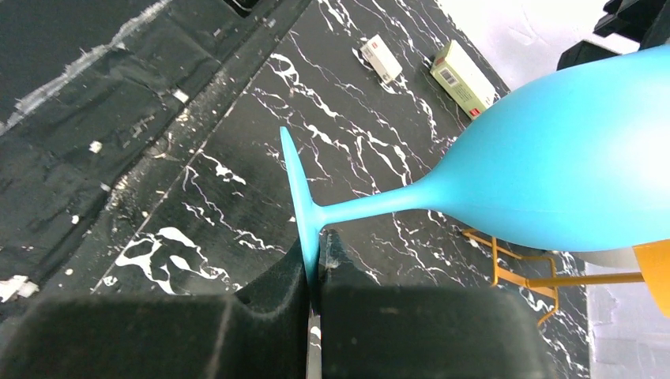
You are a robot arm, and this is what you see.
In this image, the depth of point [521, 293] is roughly 502 mm.
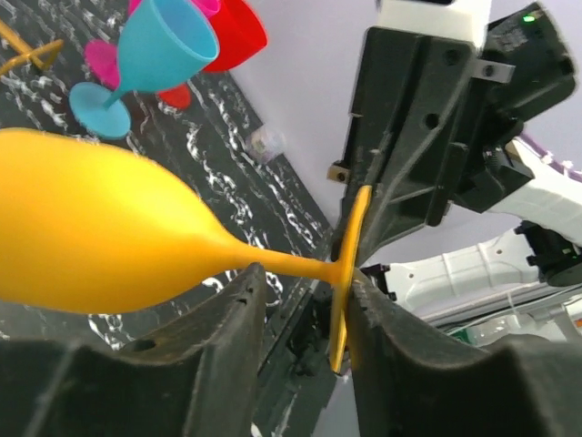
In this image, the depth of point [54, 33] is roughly 482 mm.
